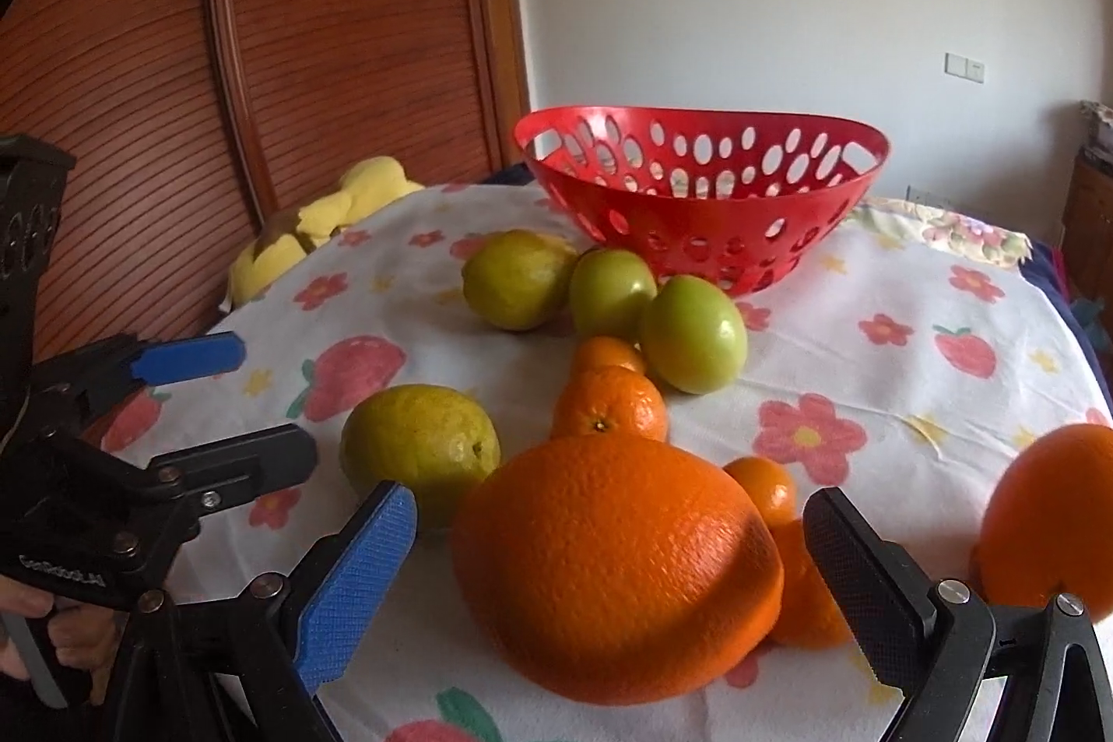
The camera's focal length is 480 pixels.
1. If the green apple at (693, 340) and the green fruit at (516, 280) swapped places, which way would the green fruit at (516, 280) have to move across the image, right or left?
right
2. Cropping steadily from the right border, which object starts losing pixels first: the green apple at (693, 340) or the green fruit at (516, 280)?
the green apple
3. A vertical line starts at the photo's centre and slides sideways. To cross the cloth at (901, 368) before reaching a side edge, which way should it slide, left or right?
right
